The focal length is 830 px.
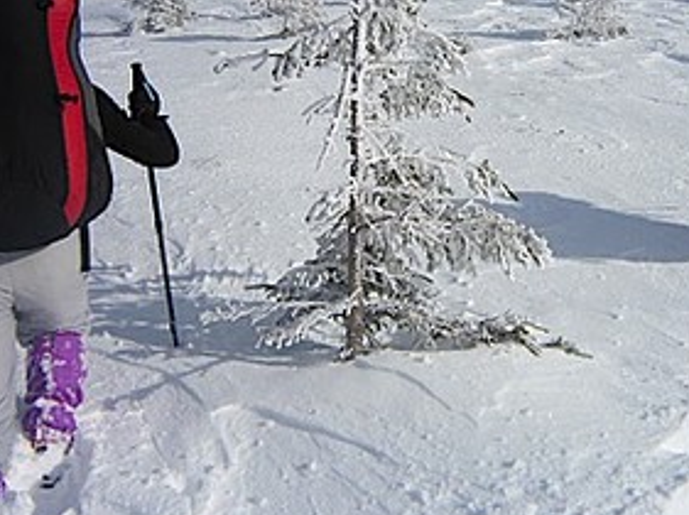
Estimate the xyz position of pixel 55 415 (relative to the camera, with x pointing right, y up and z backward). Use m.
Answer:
(-1.07, -0.58, -3.39)

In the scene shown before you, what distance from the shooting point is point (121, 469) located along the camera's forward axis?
10.7ft

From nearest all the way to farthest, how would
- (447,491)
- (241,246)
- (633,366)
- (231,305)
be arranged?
(447,491) < (633,366) < (231,305) < (241,246)

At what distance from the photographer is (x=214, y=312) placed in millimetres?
4667

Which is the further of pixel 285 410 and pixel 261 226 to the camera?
pixel 261 226

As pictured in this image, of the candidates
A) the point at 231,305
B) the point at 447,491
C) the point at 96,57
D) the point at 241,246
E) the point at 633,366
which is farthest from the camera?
the point at 96,57

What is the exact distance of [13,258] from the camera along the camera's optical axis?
3.20 m

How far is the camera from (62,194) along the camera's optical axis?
3.06m

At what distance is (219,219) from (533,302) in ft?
8.00

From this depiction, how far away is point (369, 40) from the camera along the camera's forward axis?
326cm

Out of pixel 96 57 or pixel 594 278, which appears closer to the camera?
pixel 594 278

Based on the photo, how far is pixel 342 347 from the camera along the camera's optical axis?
3880 mm

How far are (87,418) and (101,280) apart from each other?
1.70 metres

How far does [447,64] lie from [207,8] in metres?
14.7

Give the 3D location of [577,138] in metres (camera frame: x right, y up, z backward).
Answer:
(2.20, 1.12, -7.55)

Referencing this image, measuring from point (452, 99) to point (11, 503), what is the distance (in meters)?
2.15

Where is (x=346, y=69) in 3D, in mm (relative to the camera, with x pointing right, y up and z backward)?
(13, 760, -3310)

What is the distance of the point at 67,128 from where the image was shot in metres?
3.02

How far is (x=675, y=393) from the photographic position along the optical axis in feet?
11.7

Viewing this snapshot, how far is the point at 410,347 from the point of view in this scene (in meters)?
3.98

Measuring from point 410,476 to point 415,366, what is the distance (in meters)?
0.72

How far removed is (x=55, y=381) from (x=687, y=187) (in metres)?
4.88

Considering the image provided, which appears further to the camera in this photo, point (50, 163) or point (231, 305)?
point (231, 305)
